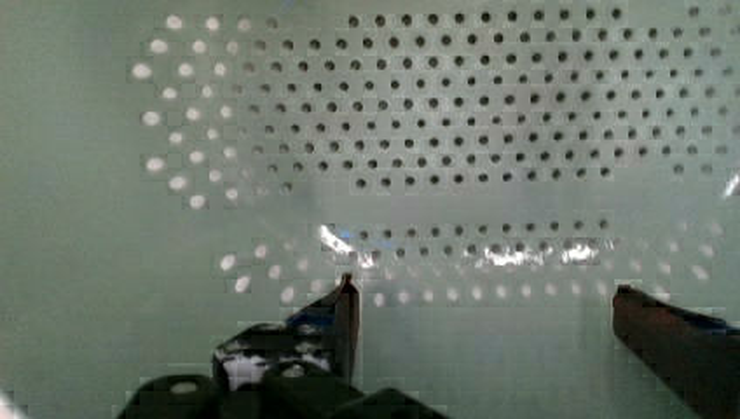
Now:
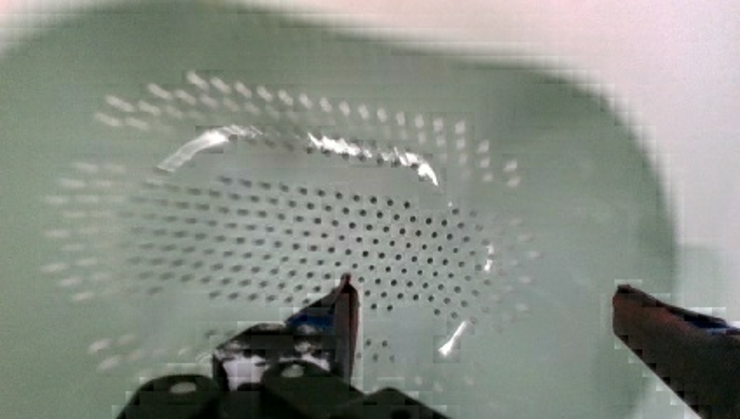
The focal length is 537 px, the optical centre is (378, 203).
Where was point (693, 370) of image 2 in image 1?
on the gripper
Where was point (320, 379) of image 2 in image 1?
on the gripper
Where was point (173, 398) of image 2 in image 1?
on the gripper
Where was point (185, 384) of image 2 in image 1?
on the gripper
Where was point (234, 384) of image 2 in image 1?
on the gripper
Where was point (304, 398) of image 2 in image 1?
on the gripper
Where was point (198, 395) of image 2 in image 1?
on the gripper
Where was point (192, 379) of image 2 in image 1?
on the gripper
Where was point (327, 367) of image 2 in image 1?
on the gripper
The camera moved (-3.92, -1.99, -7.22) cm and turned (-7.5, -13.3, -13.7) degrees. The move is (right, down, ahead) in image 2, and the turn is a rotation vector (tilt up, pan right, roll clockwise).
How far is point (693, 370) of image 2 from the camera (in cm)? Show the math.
In image 1: it moves with the camera, so can't triangulate
Depth ≈ 12.9 cm
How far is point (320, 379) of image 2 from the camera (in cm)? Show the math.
In image 1: it moves with the camera, so can't triangulate
Depth ≈ 10.0 cm
